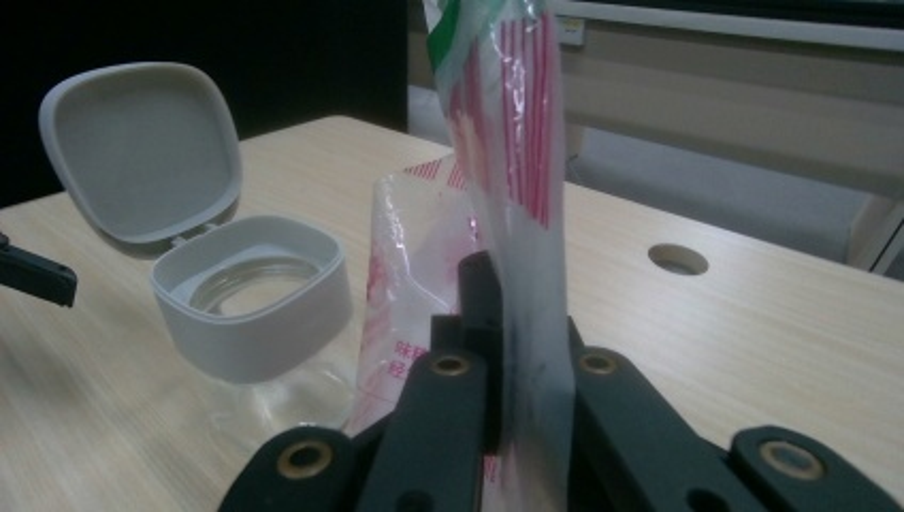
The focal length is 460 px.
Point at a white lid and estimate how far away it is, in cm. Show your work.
Location: (139, 137)
Opposite edges: (107, 69), (188, 231)
Size in the image = sqrt((188 - 107)**2 + (231 - 69)**2) = 181 px
Physical size ~ 7.6 cm
Distance from the camera = focal length * physical size / size in the image = 460 * 7.6 / 181 = 19.3 cm
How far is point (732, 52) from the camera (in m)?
1.36
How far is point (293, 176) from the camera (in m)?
0.53
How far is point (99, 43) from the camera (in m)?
0.73
